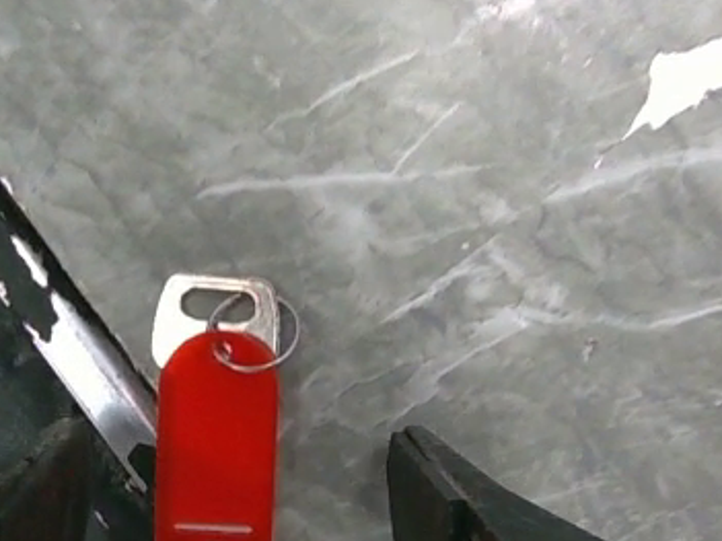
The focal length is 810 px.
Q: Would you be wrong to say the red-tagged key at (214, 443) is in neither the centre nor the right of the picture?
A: no
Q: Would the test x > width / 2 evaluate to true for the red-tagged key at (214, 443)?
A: no
